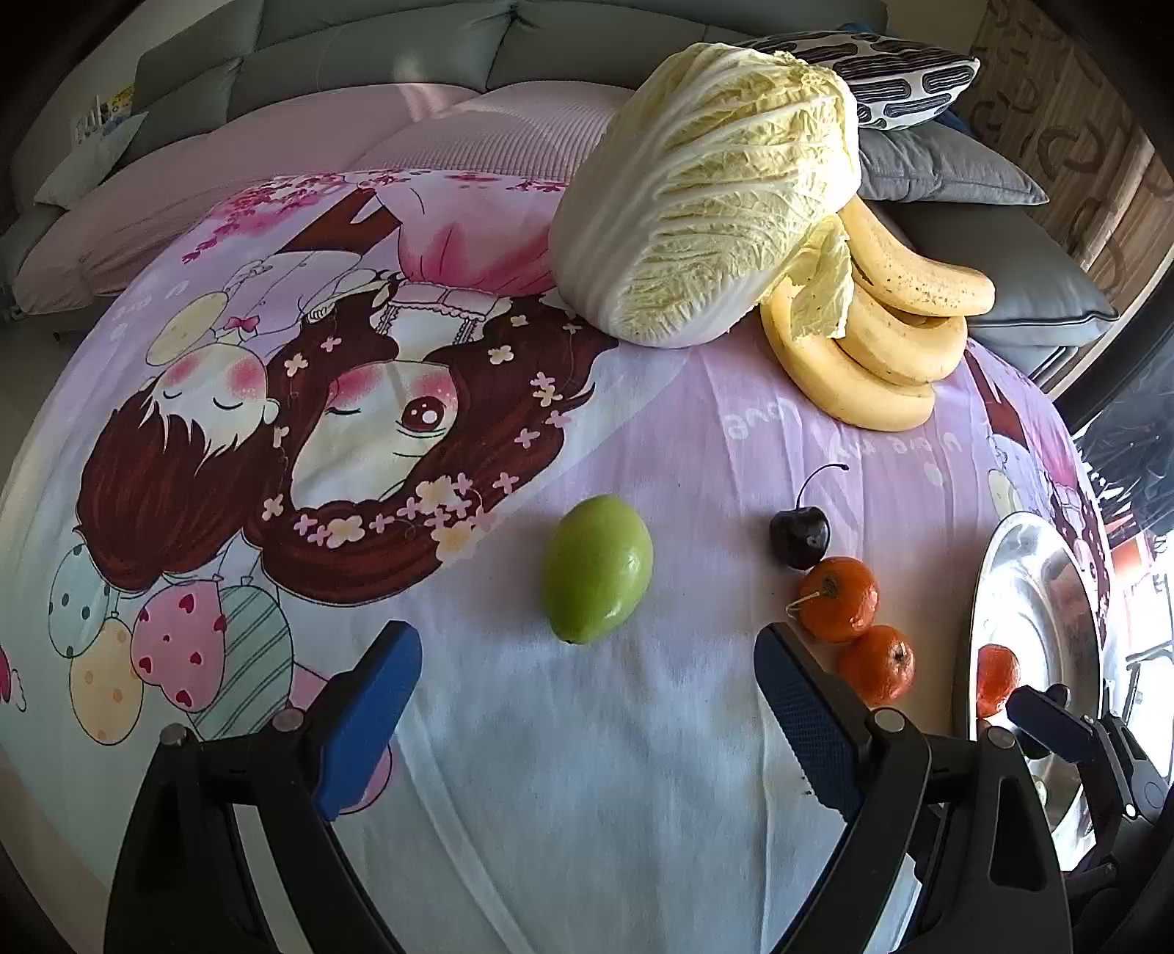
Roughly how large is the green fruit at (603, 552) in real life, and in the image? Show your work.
Actual size: about 5.2 cm
Endpoints: (563, 639), (627, 504)
Size in the image = sqrt((627 - 563)^2 + (639 - 504)^2) = 149 px
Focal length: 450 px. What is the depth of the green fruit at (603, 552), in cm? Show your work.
Distance = focal length * actual size / size in the image = 450 * 5.2 / 149 = 15.7 cm
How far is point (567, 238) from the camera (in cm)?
18.0
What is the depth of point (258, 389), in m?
0.180
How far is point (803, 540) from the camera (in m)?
0.174
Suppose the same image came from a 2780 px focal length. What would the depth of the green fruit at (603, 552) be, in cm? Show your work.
Distance = focal length * actual size / size in the image = 2780 * 5.2 / 149 = 97.0 cm
